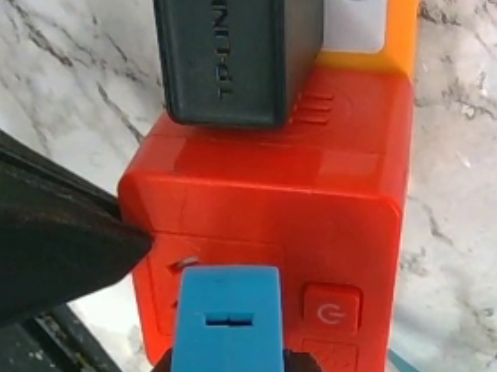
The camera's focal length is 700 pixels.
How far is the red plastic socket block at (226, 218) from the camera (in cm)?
14.3
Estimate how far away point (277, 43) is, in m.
0.13
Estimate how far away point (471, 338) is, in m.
0.27
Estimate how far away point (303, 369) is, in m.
0.13
